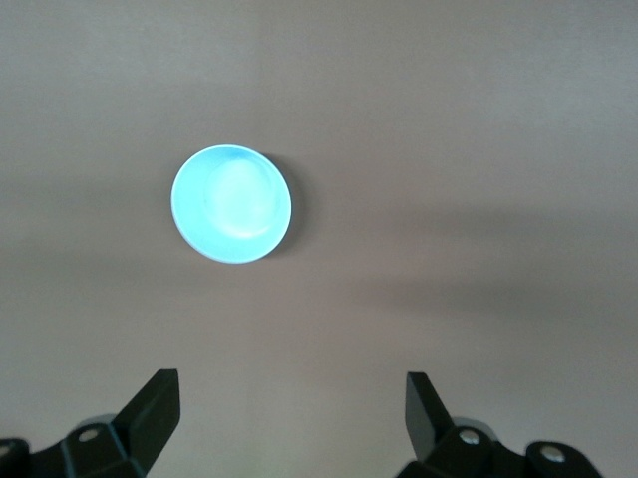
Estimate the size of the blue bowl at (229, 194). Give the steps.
Actual span: about 11.9 cm
Edges: (171, 204), (290, 204)
Span in the image = 290 - 171 = 119 px
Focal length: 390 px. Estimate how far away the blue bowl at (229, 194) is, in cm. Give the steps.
Depth = focal length * actual span / span in the image = 390 * 11.9 / 119 = 39.0 cm
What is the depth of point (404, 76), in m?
0.378
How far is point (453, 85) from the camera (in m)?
0.378
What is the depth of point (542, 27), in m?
0.359
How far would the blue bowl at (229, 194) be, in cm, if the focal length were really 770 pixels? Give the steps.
Depth = focal length * actual span / span in the image = 770 * 11.9 / 119 = 77.0 cm
